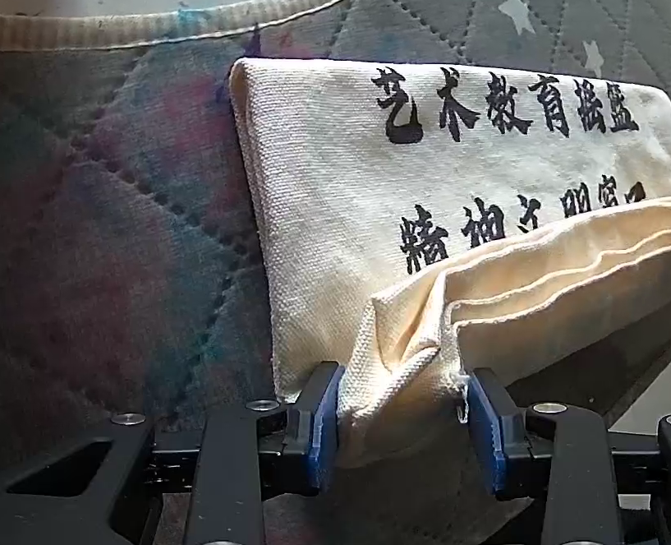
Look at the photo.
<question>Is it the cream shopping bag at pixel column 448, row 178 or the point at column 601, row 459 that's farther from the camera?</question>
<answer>The more distant is the cream shopping bag at pixel column 448, row 178.</answer>
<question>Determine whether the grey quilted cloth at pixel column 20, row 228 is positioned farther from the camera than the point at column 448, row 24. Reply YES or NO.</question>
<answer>NO</answer>
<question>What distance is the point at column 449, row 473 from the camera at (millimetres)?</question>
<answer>198 millimetres, roughly.</answer>
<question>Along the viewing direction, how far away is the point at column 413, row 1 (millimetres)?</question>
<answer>222 millimetres from the camera.</answer>
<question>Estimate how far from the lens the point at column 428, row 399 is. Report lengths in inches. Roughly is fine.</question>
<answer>Depth: 6 inches.</answer>
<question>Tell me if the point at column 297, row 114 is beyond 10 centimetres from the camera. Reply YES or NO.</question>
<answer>YES</answer>
